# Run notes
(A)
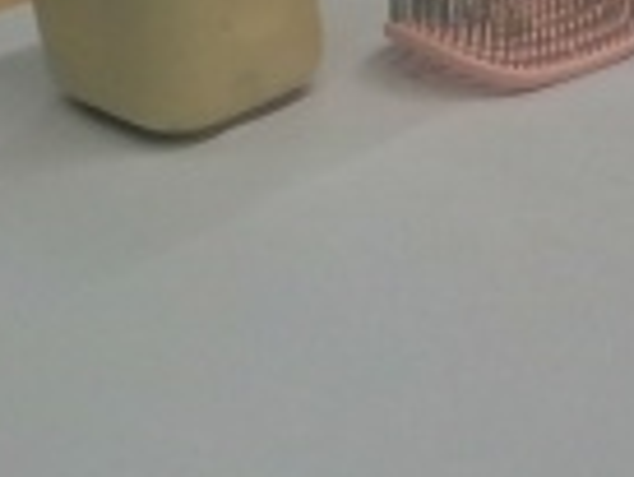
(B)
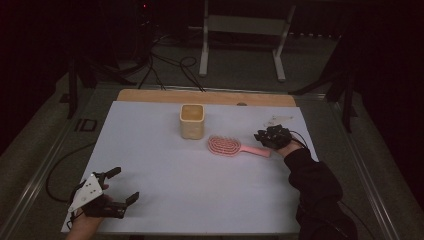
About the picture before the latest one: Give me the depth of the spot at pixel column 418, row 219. ~11.7 inches
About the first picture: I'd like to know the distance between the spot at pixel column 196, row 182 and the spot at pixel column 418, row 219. ~2.9 inches
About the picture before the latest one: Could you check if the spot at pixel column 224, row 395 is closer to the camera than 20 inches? yes
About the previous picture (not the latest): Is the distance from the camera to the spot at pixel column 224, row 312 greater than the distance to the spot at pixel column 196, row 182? no
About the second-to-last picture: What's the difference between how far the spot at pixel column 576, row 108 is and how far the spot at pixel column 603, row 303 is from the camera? ~3.9 inches
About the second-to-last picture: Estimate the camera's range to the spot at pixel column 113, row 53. ~13.2 inches
